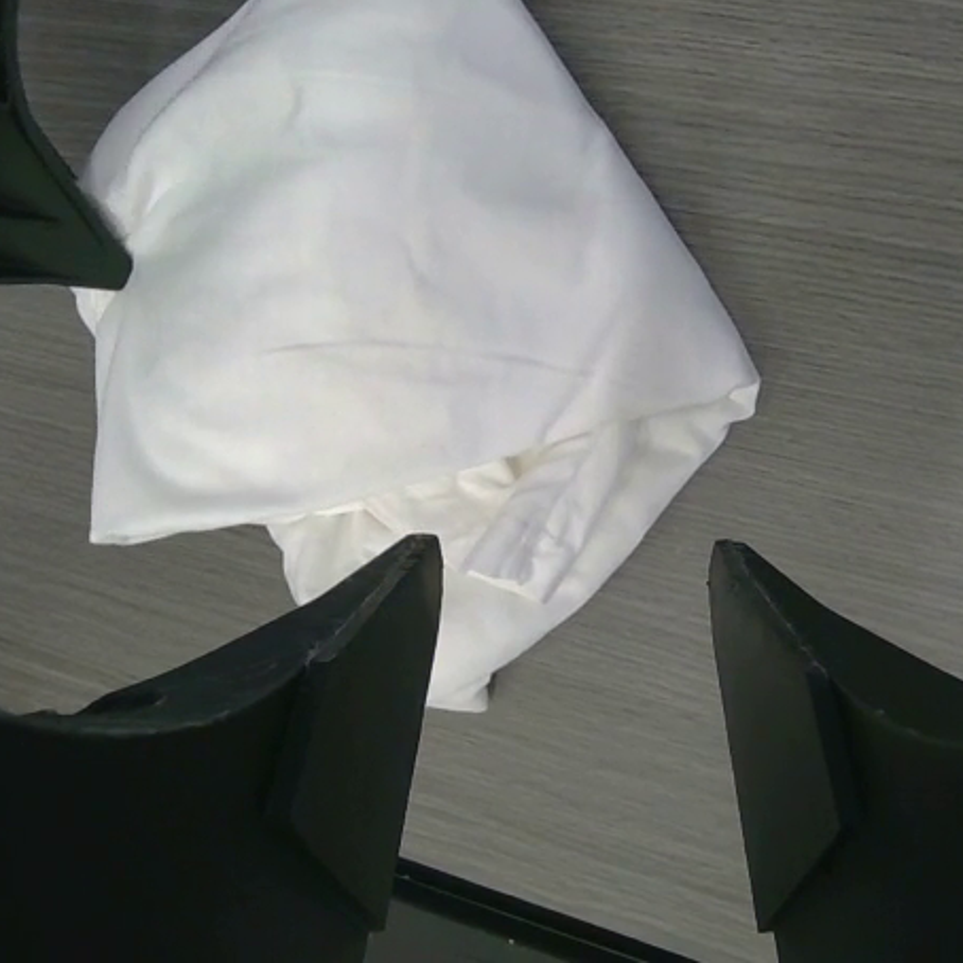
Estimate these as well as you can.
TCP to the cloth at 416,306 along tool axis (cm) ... 12.2
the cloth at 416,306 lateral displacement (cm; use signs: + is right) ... -5.1
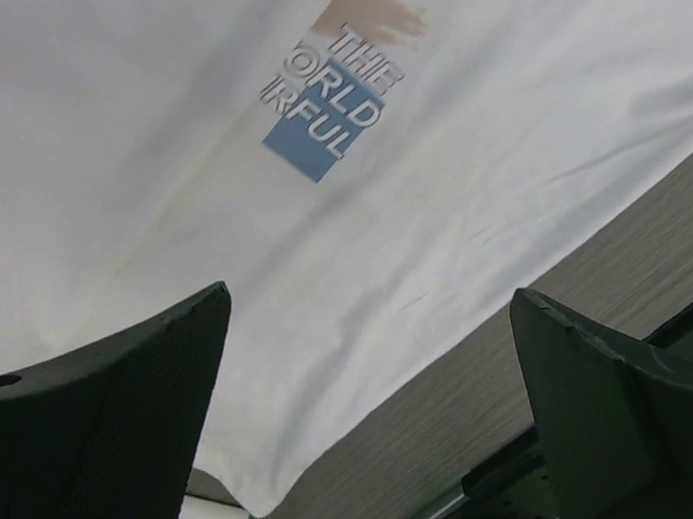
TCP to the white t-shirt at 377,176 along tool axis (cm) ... 8.6
